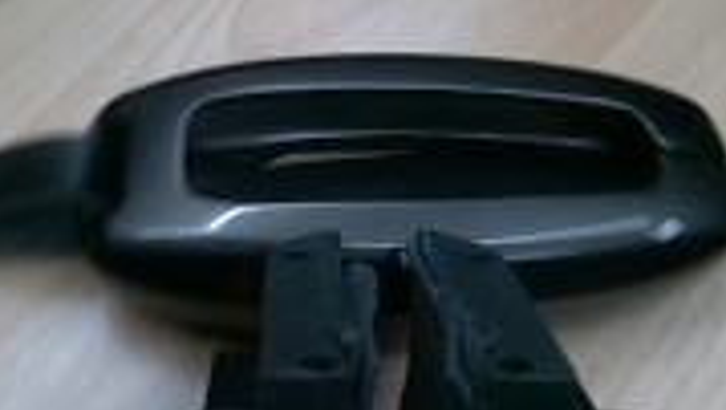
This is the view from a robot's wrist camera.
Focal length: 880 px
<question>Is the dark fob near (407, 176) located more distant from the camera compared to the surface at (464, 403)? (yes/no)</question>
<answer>Yes</answer>
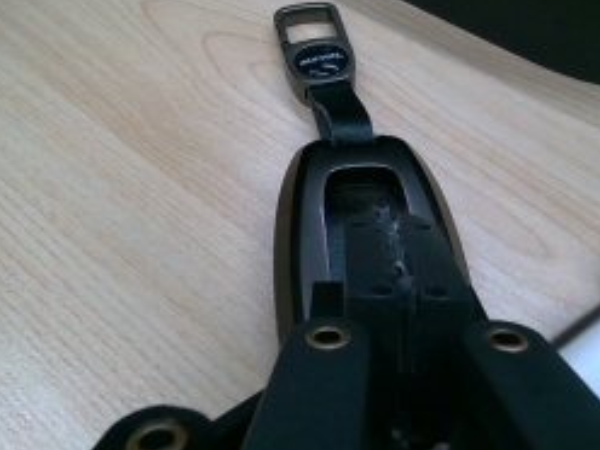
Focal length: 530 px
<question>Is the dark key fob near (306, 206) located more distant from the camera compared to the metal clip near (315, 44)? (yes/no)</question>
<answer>No</answer>
